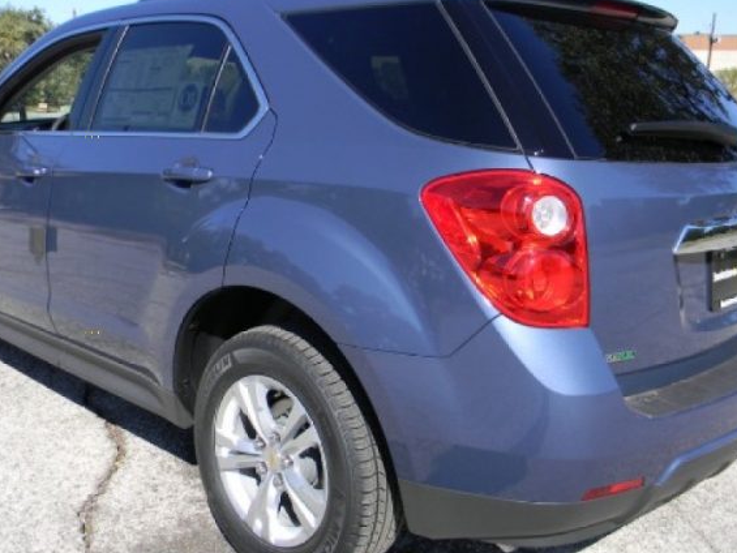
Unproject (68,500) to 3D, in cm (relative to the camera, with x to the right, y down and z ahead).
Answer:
(-113, 84, 322)

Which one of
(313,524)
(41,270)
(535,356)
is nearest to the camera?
(535,356)

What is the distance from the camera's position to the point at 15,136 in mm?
3778

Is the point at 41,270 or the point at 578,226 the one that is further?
the point at 41,270

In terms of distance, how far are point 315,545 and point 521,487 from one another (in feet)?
2.33

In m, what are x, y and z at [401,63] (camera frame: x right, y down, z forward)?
(0.09, -0.61, 2.46)

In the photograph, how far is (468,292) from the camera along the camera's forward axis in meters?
2.13

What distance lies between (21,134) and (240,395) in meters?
1.80

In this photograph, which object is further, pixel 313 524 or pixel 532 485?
pixel 313 524

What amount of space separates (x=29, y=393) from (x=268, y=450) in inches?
82.5

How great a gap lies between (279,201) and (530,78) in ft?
2.58

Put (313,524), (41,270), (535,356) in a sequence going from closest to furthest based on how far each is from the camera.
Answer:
(535,356) → (313,524) → (41,270)

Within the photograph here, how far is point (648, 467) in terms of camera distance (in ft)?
7.40

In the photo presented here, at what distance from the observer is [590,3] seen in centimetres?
268

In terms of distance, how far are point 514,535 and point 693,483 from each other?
1.86 feet

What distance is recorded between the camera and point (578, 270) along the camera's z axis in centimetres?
217

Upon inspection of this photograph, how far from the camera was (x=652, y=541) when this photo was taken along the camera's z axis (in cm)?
304

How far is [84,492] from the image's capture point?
329cm

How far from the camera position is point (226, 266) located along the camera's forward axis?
2.63 metres

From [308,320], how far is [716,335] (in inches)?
47.9

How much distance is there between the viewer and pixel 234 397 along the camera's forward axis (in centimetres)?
275

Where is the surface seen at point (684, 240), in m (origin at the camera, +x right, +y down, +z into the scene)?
(0.87, -0.10, 2.40)

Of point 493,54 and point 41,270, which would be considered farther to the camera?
point 41,270
